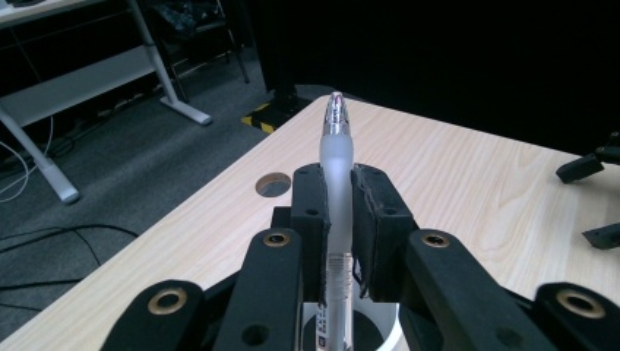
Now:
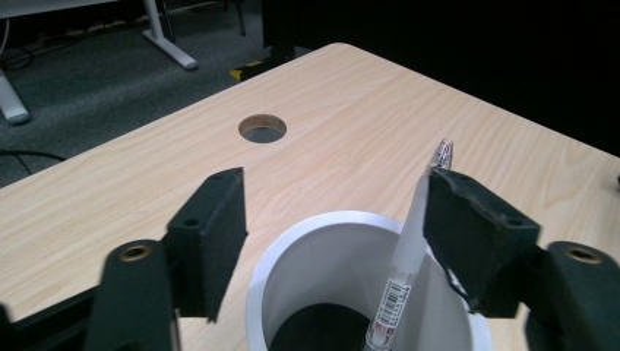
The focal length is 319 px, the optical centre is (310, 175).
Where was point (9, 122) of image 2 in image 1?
[64, 202]
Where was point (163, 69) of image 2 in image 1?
[182, 129]
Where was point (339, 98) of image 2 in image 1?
hidden
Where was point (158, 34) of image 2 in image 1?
[173, 99]
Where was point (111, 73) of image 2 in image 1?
[140, 142]
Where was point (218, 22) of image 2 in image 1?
[223, 76]
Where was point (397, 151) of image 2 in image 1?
hidden
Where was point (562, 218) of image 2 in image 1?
[513, 214]
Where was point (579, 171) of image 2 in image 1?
[529, 171]
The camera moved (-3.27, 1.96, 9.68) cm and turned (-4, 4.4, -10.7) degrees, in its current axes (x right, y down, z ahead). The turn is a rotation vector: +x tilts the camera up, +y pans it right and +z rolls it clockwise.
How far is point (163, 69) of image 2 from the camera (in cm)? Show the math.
Same point in image 1: (182, 129)
Lens distortion: small
With the camera's turn undone = (182, 129) rotated by (4, -4.4, 10.7) degrees = (164, 78)
Disparity in y = 78 − 69 = 9 px, too small to triangulate
Depth by eye ≈ 166.6 cm
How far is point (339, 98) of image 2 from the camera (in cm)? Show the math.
Same point in image 1: hidden, so can't triangulate
Depth by eye ≈ 39.0 cm
